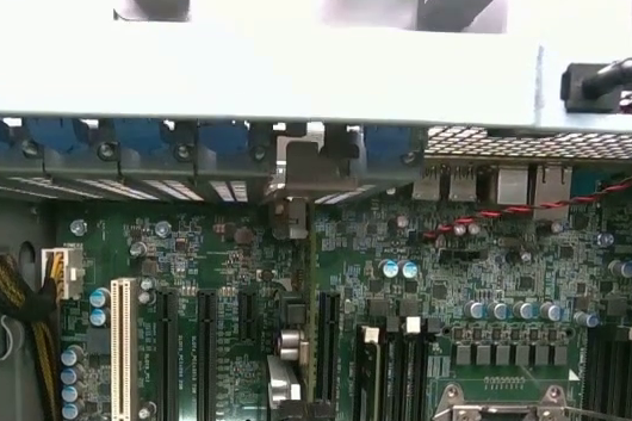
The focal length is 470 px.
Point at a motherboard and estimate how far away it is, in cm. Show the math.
Location: (441, 342)
Edge pixels: (62, 339), (588, 350)
Apparent size = √((588 − 62)² + (350 − 339)²) = 526 px
Actual size ≈ 27.5 cm
Depth = focal length × actual size ÷ apparent size = 470 × 27.5 ÷ 526 = 24.6 cm
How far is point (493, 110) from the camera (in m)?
0.09
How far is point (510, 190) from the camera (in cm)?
21.3
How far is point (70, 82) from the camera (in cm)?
8.4
